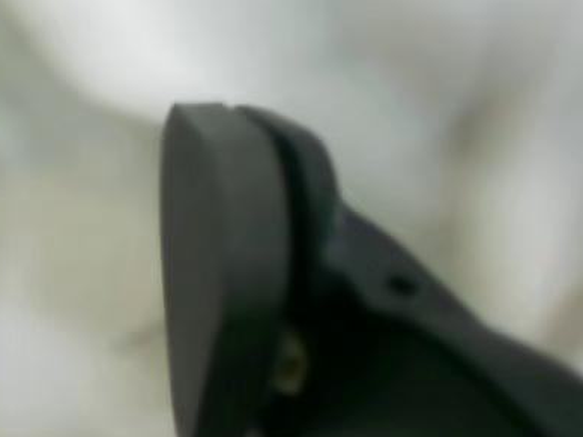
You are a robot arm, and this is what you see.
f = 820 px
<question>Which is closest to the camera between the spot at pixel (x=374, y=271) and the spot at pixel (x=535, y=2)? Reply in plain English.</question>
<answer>Of the spot at pixel (x=374, y=271) and the spot at pixel (x=535, y=2), the lower depth value goes to the spot at pixel (x=374, y=271).</answer>
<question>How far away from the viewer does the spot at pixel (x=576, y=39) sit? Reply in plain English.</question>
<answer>The distance between the lens and the spot at pixel (x=576, y=39) is 202 millimeters.</answer>
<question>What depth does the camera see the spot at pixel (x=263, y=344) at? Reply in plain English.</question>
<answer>From the viewpoint of this photo, the spot at pixel (x=263, y=344) is 90 millimeters away.</answer>
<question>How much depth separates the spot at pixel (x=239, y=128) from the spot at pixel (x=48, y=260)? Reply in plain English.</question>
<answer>Measured from the camera, the spot at pixel (x=48, y=260) sits behind the spot at pixel (x=239, y=128) by 63 millimeters.</answer>
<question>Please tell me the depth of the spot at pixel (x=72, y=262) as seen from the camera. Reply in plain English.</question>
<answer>The estimated depth of the spot at pixel (x=72, y=262) from the camera is 166 millimeters.</answer>
